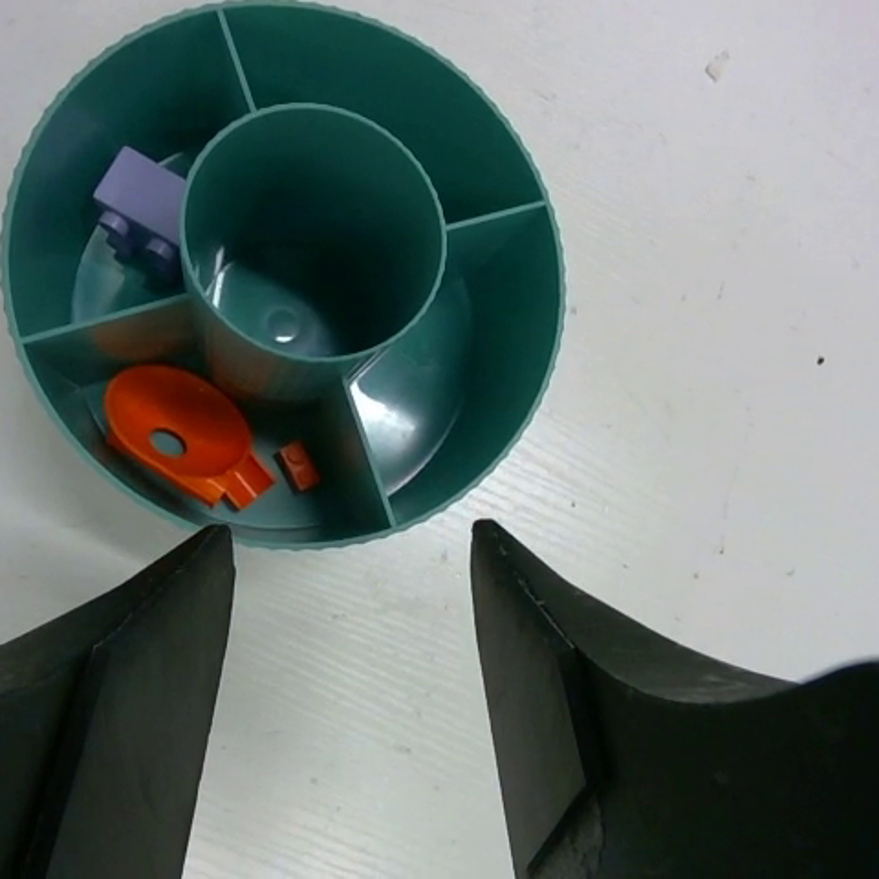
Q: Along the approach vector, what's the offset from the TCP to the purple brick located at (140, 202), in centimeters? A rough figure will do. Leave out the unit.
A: 11
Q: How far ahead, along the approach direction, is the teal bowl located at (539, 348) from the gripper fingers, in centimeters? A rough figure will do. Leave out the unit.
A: 7
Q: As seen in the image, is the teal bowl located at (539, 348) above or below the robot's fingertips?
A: Above
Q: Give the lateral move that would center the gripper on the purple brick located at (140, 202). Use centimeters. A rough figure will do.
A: 7 to the left
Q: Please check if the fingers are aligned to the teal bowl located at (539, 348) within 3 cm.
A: No
